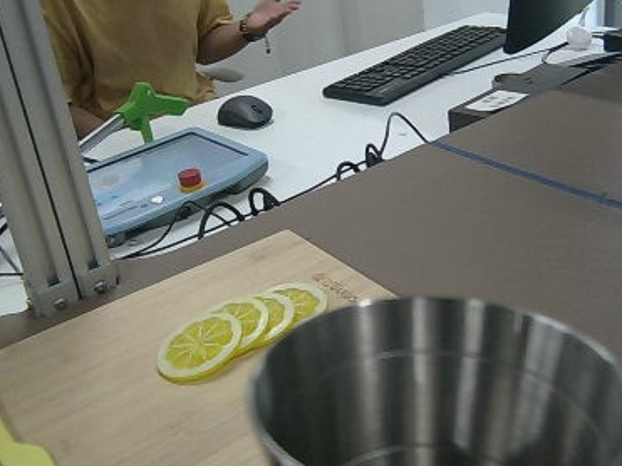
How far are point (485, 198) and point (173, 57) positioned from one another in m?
1.25

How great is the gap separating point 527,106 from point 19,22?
1.894ft

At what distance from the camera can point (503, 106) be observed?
1.01 m

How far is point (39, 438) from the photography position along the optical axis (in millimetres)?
475

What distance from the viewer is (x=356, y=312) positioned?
0.995ft

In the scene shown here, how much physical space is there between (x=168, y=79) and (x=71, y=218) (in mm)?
1256

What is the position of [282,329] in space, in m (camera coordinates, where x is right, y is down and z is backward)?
(-0.019, 0.064, -0.526)

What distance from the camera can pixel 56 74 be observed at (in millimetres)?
573

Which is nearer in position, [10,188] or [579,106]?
[10,188]

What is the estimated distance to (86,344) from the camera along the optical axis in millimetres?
557

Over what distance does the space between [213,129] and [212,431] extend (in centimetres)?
89.4

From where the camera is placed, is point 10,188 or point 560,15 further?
point 560,15

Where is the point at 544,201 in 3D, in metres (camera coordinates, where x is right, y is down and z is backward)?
(0.208, -0.027, -0.685)

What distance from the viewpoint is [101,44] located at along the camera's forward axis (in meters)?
1.68

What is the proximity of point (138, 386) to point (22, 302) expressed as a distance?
42.7 centimetres

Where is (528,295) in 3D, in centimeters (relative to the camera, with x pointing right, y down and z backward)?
(15.8, 4.6, -56.0)

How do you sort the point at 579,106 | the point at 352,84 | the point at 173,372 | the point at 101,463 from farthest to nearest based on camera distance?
the point at 352,84 > the point at 579,106 > the point at 173,372 > the point at 101,463

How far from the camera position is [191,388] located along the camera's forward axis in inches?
19.54

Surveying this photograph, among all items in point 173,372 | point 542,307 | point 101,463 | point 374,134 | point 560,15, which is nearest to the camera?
point 101,463

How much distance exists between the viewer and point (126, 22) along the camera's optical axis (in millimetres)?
1697

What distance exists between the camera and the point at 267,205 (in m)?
0.83

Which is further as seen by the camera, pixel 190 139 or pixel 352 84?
pixel 352 84

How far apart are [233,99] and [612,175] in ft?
2.50
